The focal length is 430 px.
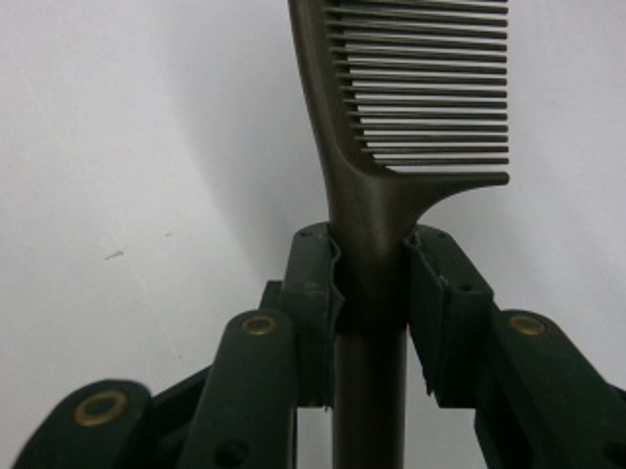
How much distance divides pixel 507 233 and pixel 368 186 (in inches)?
4.08

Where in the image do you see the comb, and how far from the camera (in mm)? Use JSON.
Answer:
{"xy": [390, 126], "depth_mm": 76}

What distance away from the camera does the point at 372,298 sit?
0.080 metres

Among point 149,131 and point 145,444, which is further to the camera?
point 149,131

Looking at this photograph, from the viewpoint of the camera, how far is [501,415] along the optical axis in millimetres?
61

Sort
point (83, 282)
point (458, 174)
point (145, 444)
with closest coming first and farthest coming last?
point (145, 444) → point (458, 174) → point (83, 282)

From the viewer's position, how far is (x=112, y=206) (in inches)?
6.01

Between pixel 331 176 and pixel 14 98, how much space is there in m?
0.141

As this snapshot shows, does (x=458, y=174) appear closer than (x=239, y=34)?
Yes

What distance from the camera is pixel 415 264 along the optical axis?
0.077m

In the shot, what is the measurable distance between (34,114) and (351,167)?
0.452 ft

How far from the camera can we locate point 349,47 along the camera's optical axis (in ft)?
0.241

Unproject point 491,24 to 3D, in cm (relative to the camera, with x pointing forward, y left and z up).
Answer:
(7.5, -3.3, 3.8)

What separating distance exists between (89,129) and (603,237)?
196mm

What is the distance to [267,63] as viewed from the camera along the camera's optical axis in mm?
162

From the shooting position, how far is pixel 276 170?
15.7 centimetres

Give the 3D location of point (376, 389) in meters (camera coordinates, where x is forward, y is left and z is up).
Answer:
(0.084, -0.013, -0.031)

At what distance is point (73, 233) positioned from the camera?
0.151 m
